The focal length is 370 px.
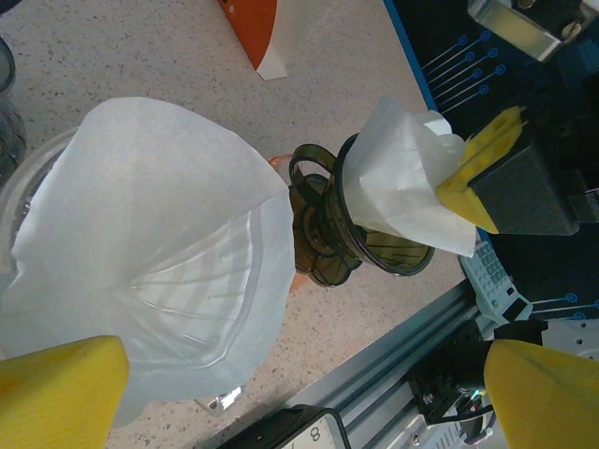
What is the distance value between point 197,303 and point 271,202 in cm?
5.8

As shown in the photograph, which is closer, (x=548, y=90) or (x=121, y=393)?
(x=121, y=393)

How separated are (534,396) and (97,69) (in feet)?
1.25

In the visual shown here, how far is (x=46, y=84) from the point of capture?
0.29 m

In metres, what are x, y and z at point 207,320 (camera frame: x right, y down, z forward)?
(-0.040, 0.042, 0.157)

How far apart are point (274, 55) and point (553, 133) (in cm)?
35.4

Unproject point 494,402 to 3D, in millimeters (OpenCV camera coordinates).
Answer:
(49, 45, 90)

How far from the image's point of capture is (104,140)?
124mm

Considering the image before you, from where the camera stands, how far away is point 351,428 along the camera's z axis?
0.38m

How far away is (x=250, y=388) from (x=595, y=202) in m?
0.28

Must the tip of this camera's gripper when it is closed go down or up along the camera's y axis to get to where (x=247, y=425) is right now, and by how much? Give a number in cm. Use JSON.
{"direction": "down", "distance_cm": 13.8}

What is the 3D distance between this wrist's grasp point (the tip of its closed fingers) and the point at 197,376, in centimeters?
5.2

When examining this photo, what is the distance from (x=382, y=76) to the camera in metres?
0.66

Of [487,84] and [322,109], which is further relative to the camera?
[487,84]

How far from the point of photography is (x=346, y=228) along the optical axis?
225 mm

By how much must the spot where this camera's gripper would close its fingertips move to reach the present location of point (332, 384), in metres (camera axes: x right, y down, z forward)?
(0.034, 0.134, 0.287)

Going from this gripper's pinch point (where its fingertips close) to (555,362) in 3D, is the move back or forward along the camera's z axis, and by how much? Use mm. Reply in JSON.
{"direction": "back", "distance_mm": 17}

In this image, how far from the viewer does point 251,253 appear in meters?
0.17

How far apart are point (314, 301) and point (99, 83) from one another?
0.29 m

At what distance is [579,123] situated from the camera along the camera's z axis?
153 mm

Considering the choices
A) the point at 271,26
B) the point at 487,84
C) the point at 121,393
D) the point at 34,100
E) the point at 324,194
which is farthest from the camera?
the point at 487,84

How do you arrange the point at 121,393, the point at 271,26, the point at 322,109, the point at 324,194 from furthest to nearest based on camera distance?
the point at 322,109 → the point at 271,26 → the point at 324,194 → the point at 121,393

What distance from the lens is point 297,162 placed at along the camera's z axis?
0.795ft

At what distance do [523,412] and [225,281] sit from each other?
12.2 cm

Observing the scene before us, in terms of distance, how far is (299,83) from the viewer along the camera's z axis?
19.66 inches

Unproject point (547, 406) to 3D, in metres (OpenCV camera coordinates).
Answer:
(0.049, 0.036, 0.071)

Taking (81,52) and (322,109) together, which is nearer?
(81,52)
